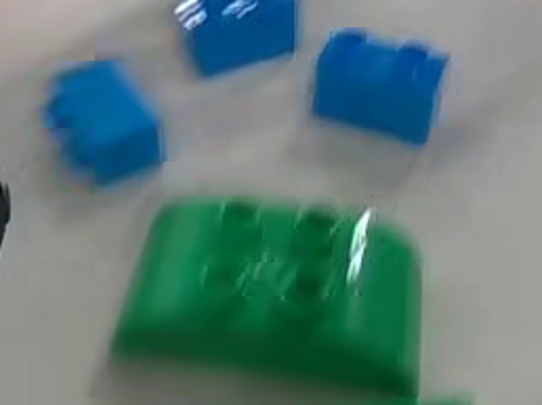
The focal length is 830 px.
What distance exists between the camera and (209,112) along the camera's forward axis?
23.9cm

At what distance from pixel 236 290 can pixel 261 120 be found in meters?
0.079

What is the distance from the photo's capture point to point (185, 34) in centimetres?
23.7

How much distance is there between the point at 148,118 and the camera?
0.697 ft

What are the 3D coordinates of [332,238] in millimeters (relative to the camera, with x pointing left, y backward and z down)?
(-13, -174, 7)

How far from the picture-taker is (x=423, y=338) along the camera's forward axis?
190 millimetres

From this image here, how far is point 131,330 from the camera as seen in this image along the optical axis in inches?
6.90

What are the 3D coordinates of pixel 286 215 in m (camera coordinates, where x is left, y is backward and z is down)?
(-0.003, -0.181, 0.003)

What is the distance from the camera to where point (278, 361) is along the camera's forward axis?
174mm

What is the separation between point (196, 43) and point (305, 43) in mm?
38

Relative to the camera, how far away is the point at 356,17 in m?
0.267

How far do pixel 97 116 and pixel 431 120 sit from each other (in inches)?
3.49

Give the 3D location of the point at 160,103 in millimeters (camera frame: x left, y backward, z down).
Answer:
(33, -241, -29)

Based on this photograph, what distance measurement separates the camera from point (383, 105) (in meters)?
0.223

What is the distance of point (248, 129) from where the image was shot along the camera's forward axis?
23.4 centimetres
